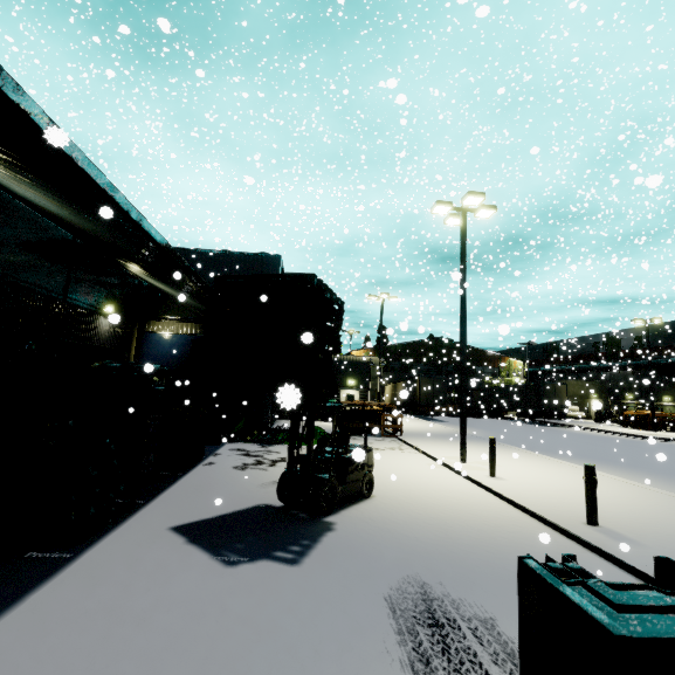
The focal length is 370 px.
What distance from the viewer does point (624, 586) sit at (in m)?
0.97

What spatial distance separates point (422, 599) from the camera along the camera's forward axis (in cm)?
488

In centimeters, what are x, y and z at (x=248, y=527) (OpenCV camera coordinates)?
(-165, 350, 693)

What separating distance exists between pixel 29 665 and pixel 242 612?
77.3 inches

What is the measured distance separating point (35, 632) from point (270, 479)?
6.84m

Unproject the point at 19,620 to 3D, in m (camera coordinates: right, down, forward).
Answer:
(-3.40, 3.02, 3.98)

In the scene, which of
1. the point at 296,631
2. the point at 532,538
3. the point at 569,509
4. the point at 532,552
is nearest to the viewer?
the point at 296,631

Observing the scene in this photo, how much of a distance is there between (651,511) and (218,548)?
9.65 metres

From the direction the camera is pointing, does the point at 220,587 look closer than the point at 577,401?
Yes

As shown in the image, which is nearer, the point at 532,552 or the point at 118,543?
the point at 118,543

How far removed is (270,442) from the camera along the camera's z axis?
16.3 m

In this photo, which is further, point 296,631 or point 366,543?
point 366,543

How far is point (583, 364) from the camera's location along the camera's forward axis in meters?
51.2

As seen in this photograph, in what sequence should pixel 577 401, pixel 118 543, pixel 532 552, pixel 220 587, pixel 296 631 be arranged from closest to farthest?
pixel 296 631, pixel 220 587, pixel 118 543, pixel 532 552, pixel 577 401

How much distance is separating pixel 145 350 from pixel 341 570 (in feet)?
62.3

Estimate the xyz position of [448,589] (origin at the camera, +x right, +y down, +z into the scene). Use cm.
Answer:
(150, 342, 518)

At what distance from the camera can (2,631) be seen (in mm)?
3798

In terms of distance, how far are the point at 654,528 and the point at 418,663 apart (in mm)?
6927

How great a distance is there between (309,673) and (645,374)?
51.4 meters

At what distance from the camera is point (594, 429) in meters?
33.6

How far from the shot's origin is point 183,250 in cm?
2173

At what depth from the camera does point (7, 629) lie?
3.82 meters

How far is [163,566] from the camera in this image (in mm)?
5303
